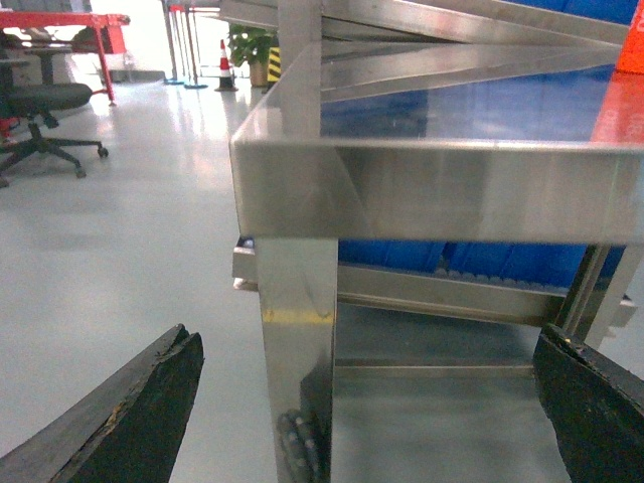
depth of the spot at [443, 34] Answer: 66.9cm
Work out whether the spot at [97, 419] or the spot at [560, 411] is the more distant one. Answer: the spot at [560, 411]
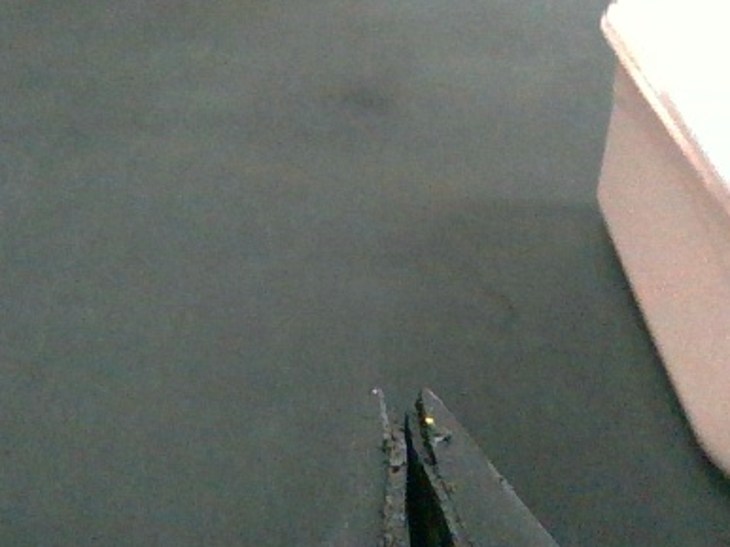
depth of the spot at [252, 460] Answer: 36.1cm
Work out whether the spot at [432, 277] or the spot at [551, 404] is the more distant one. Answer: the spot at [432, 277]
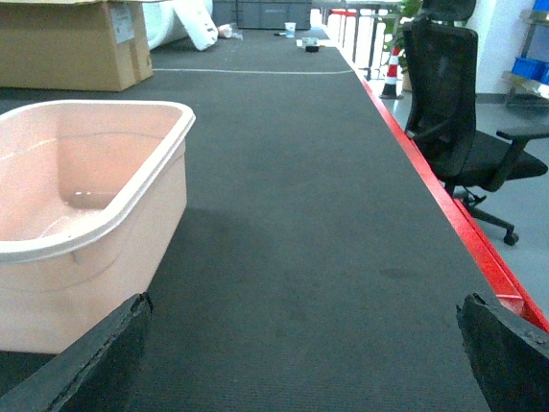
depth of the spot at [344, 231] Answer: 52.9cm
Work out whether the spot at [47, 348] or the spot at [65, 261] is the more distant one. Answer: the spot at [47, 348]
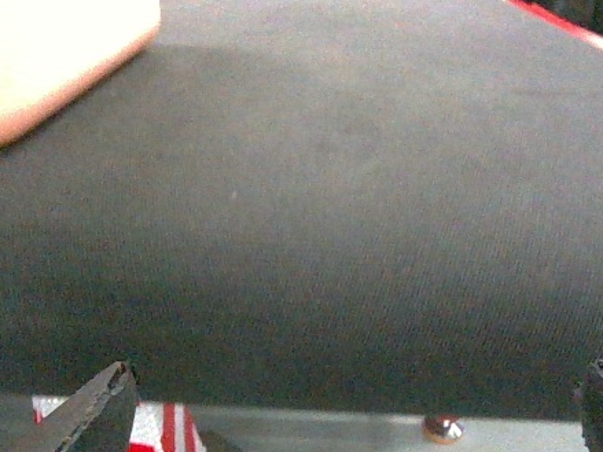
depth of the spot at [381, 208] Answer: 22.6cm
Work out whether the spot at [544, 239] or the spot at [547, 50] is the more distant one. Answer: the spot at [547, 50]
